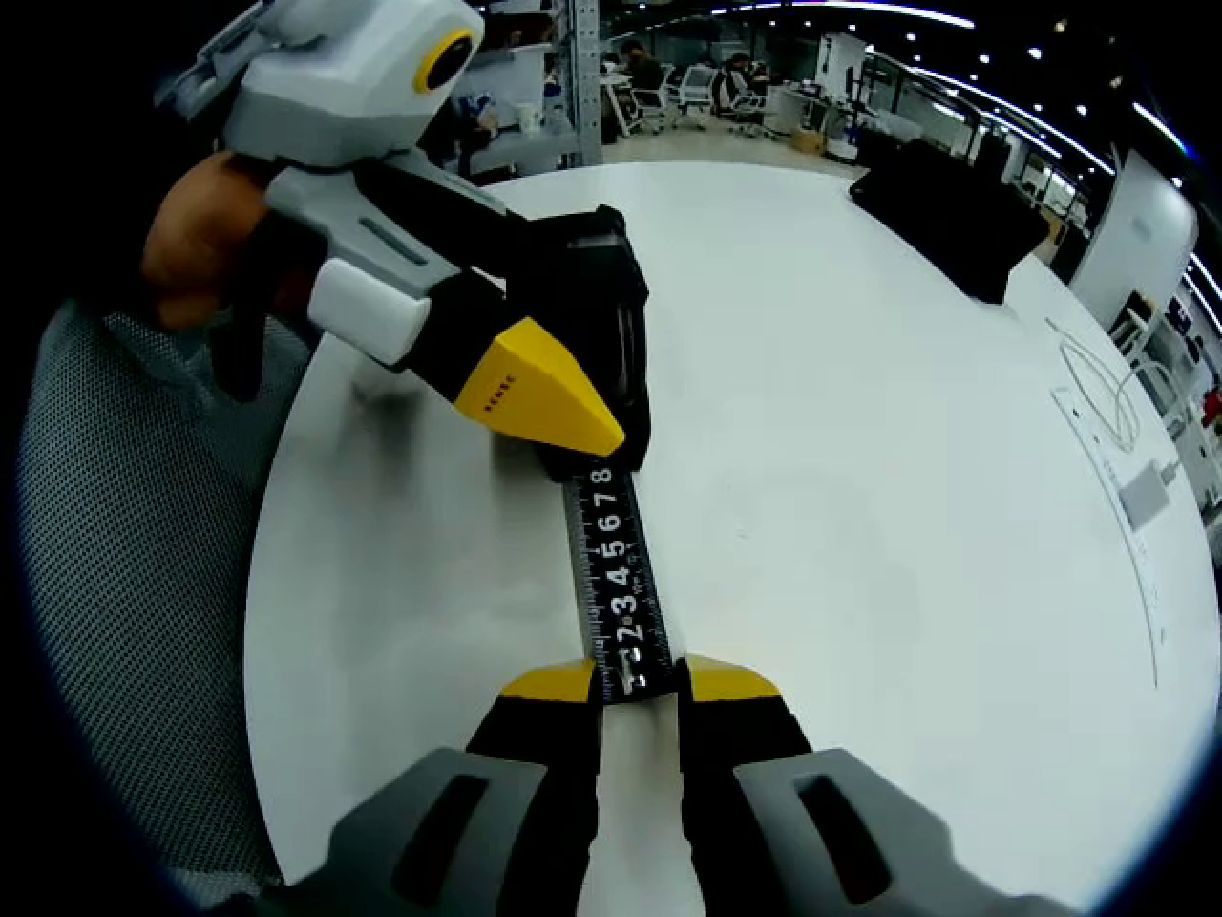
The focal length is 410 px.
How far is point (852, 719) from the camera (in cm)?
10.8
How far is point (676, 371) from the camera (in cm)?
19.4
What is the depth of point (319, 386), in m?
0.204
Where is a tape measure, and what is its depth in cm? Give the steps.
Pixel: (613, 574)
Endpoints: (577, 591), (652, 575)
Apparent size = sqrt((652 - 577)^2 + (591 - 575)^2) = 77 px
Real size ≈ 2.6 cm
Depth = focal length * real size / apparent size = 410 * 2.6 / 77 = 13.8 cm
